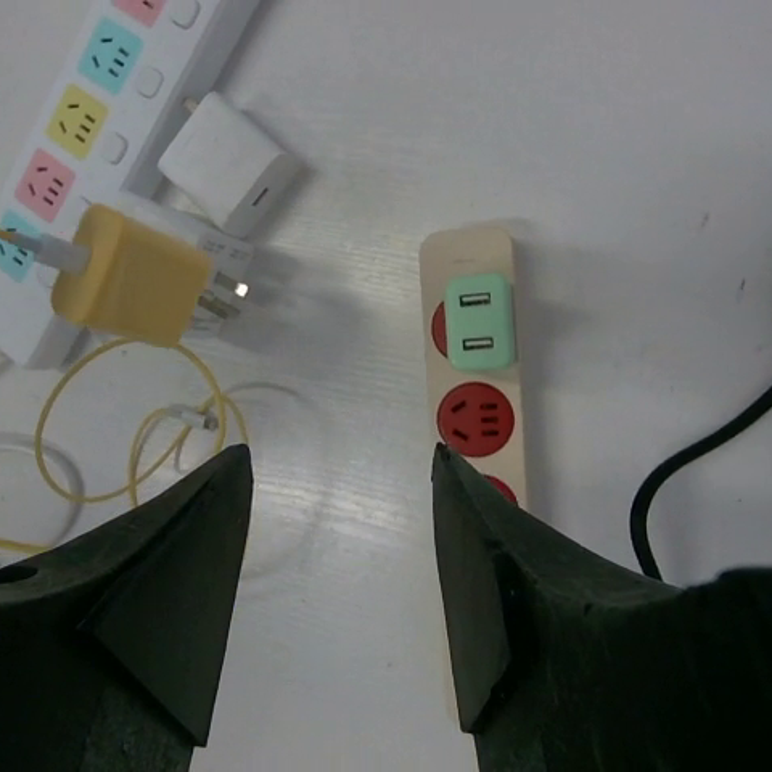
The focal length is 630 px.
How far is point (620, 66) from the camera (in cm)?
30.8
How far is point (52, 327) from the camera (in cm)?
37.8
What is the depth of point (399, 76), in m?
0.34
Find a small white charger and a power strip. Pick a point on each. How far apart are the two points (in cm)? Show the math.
Small white charger: pixel (229, 168), depth ~ 33.7 cm
Power strip: pixel (147, 55), depth ~ 34.9 cm
Offset in the image plane ~ 8.3 cm
Depth offset = 34.9 - 33.7 = 1.2 cm
Total distance = sqrt(offset in the image plane**2 + depth offset**2) = sqrt(8.3**2 + 1.2**2) = 8.4 cm
